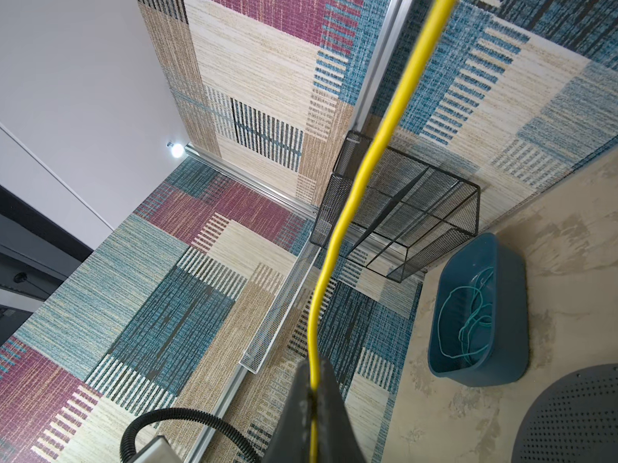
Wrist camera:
[request] What's the camera depth reading for the spot at pixel (256, 308)?
A) 49.8 cm
B) 124.6 cm
C) 78.8 cm
[reply] C
[request] I want to know how far the spot at pixel (581, 154) is from the camera.
A) 13.6 cm
B) 78.3 cm
C) 43.7 cm
D) 24.4 cm
[reply] C
[request] From where this photo was taken, how far away is the spot at pixel (71, 373)?
A) 65.4 cm
B) 37.6 cm
[reply] A
[request] Compute the depth of the spot at pixel (217, 220) in camera coordinates.
A) 155.2 cm
B) 50.8 cm
C) 29.1 cm
D) 88.8 cm
[reply] D
[request] Guess how far the spot at pixel (584, 140) is from the lens.
A) 42.1 cm
B) 22.2 cm
[reply] A
